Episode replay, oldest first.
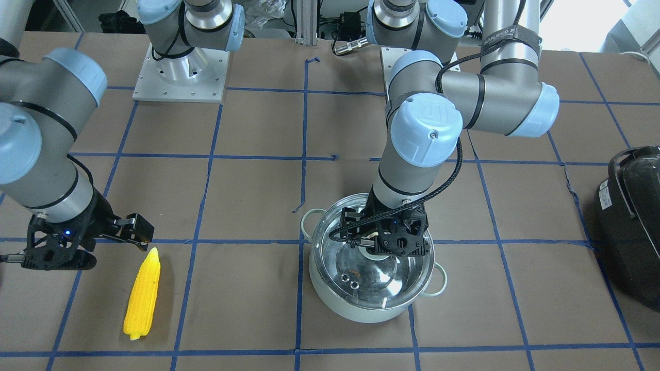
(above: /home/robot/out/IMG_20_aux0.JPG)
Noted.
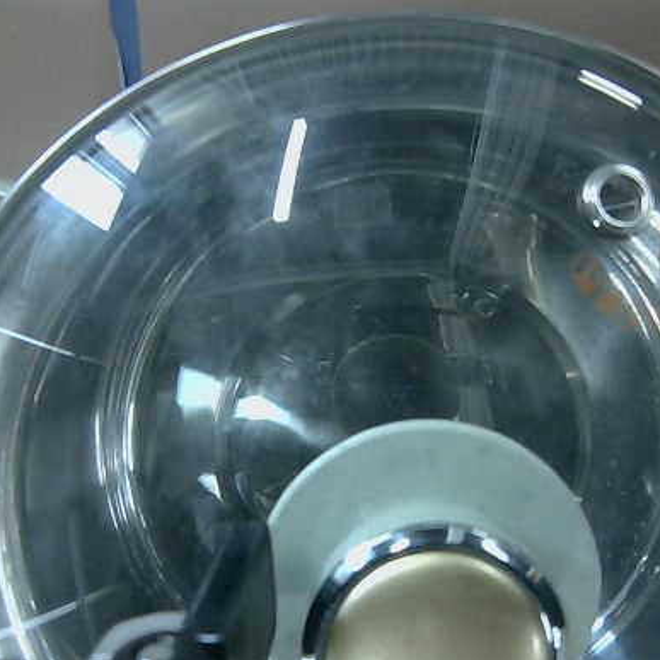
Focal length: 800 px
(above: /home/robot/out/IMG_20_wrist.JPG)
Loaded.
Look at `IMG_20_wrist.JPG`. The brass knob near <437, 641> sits 3.2 cm from the gripper's fingertips.
